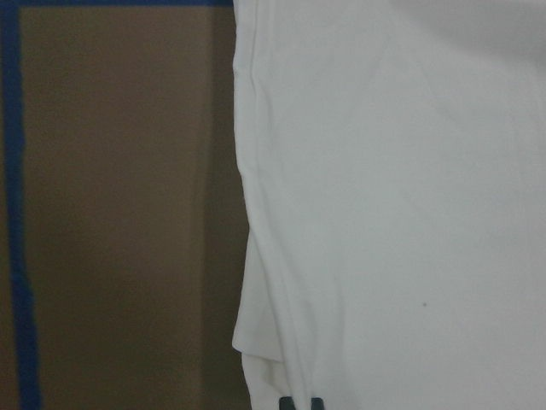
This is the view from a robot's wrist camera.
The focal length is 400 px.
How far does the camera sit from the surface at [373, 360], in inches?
8.1

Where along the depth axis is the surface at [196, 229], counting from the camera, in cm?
20.2

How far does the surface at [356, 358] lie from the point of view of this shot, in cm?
20.4

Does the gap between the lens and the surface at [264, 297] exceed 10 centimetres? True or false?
True

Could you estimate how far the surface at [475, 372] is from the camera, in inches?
8.3

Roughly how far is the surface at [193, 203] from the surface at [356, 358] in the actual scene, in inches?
4.5

